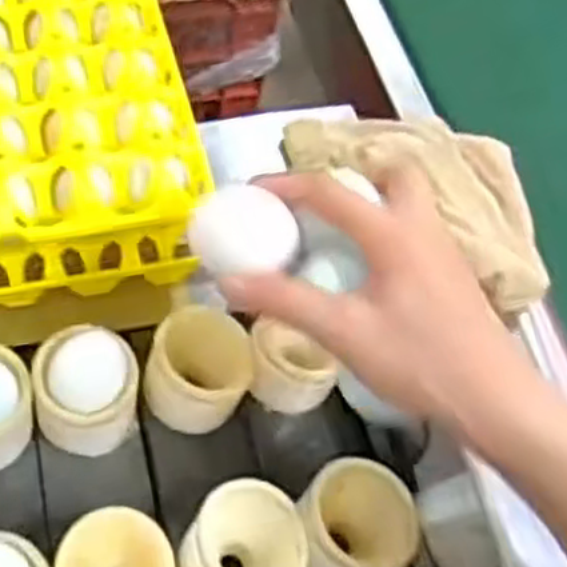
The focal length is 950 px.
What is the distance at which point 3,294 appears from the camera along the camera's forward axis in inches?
22.43

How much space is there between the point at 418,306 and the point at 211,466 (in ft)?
0.74

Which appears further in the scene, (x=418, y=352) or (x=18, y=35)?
(x=18, y=35)

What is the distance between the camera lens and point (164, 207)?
54.9cm

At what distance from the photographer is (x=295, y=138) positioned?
0.67 m

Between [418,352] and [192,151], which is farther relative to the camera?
[192,151]

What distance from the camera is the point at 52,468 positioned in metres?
0.56

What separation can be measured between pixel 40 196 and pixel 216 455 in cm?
18.7

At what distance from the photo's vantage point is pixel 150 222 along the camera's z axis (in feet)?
1.81

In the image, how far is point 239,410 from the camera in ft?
1.94

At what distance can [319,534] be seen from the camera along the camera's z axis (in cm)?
51.9

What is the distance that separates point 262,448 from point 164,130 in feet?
0.66

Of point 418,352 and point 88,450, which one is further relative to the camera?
point 88,450

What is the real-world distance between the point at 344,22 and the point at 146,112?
1.519 feet

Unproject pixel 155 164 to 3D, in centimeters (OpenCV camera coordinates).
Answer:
(-7.6, -7.0, 55.8)

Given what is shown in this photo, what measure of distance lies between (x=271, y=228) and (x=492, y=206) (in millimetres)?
194

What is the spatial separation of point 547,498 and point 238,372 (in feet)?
0.74

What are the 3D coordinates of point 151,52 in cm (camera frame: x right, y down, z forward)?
(-8.8, -15.4, 61.8)

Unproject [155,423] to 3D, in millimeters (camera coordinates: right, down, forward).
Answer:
(-78, 85, 585)

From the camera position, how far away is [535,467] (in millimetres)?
388

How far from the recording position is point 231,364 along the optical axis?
57.3 cm
